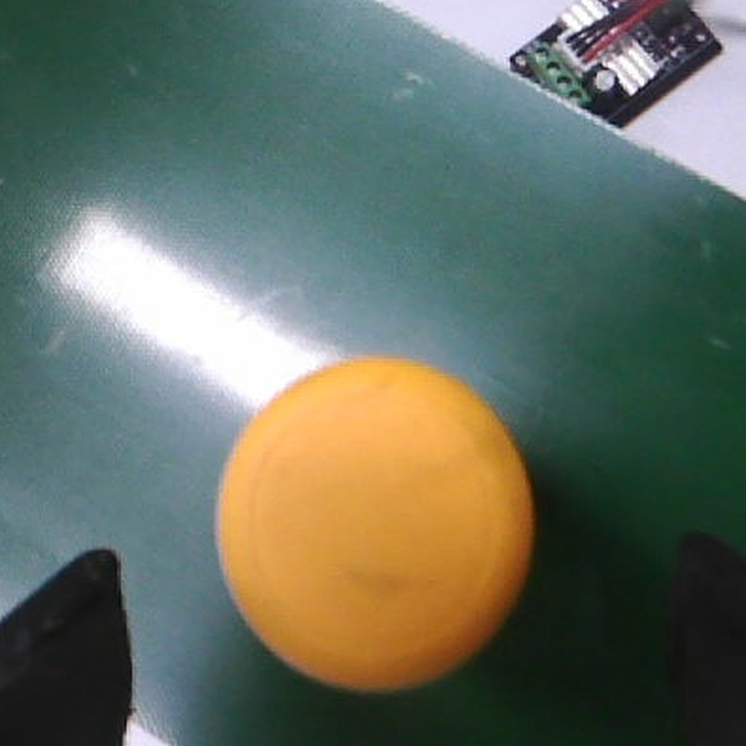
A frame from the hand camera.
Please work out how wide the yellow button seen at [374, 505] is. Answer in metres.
Something like 0.042 metres.

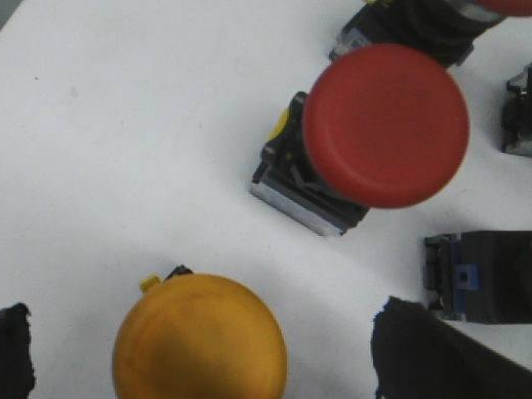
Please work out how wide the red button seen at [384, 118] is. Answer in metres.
Something like 0.038 metres.

